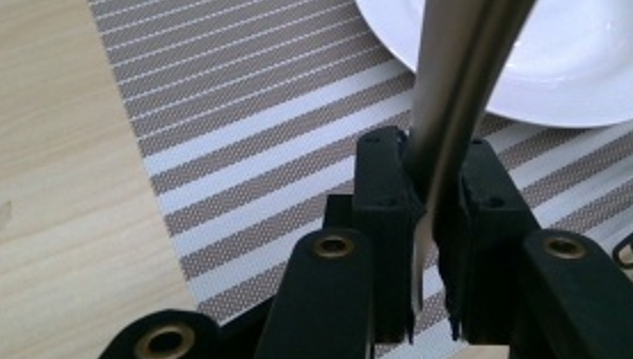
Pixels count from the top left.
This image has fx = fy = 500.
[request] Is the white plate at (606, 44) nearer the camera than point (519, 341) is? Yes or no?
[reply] no
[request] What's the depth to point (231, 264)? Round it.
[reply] Estimated at 23 centimeters.
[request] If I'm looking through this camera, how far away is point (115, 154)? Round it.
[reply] Point (115, 154) sits about 26 centimeters away.
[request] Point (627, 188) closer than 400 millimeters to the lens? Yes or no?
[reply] yes
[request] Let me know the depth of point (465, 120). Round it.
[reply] The depth is 7 centimeters.
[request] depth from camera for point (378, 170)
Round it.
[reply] I'd say 9 centimeters.
